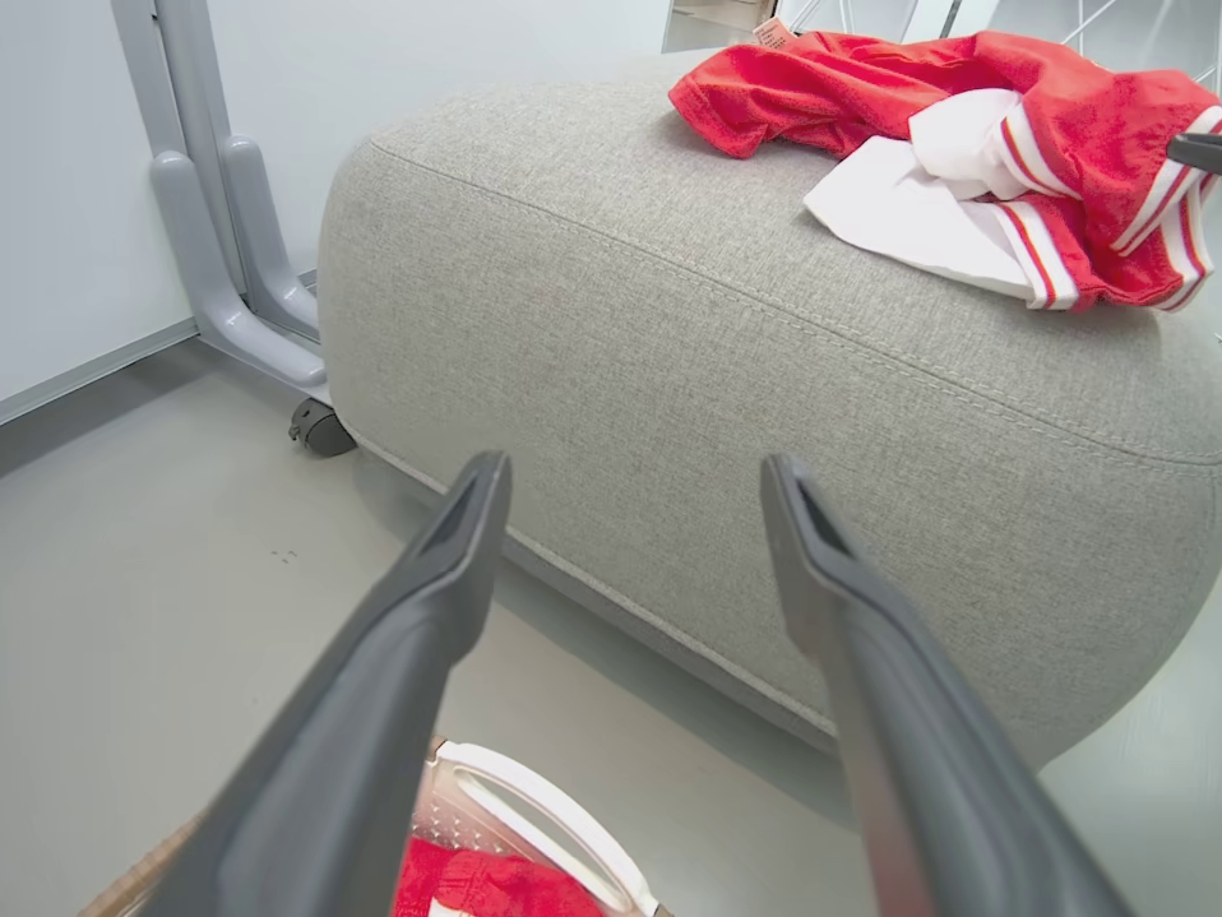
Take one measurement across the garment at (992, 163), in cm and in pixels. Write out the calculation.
Real size ~ 25.1 cm
Endpoints: (672, 89), (1199, 211)
Size in pixels = sqrt((1199 - 672)**2 + (211 - 89)**2) = 541 px
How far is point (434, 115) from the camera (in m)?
0.382
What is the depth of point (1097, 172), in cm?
25.7
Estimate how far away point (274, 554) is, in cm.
51.2
